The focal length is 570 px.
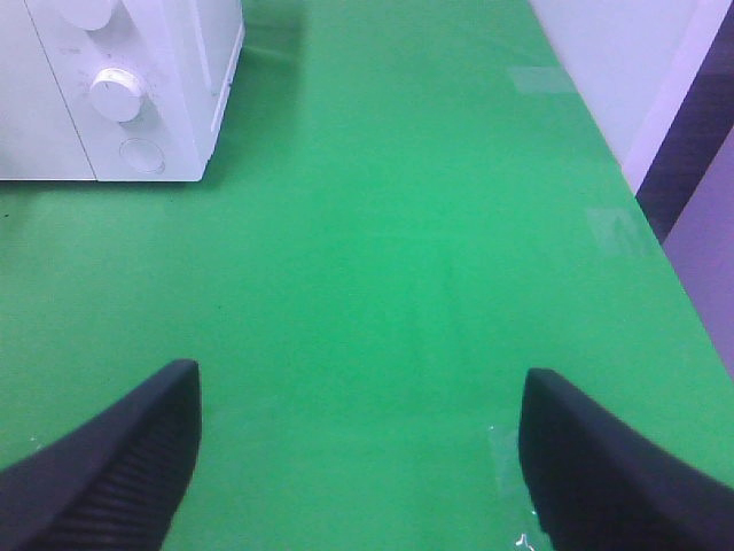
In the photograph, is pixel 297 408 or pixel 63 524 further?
pixel 297 408

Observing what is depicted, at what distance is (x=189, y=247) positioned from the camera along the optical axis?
47.7 centimetres

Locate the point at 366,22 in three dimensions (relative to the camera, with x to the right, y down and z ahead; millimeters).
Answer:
(-2, -307, 764)

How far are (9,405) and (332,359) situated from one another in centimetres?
21.1

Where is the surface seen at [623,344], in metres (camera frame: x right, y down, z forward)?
(0.187, 0.066, 0.422)

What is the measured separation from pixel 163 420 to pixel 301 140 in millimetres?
509

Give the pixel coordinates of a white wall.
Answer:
[621, 69]

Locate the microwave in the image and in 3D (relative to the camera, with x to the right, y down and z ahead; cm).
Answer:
(171, 103), at (-15.3, -11.7, 45.1)

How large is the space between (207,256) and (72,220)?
126 mm

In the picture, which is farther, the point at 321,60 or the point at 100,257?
the point at 321,60

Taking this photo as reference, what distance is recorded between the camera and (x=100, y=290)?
44.3 centimetres

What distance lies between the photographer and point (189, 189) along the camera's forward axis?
20.70 inches

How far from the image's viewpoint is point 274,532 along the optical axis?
1.078ft

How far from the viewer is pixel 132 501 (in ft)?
0.278

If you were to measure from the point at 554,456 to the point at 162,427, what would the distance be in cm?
6.9

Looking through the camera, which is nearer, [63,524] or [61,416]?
[63,524]

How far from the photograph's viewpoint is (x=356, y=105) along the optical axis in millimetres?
630

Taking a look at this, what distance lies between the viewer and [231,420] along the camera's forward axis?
1.227 ft

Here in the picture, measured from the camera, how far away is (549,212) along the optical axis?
1.702 feet
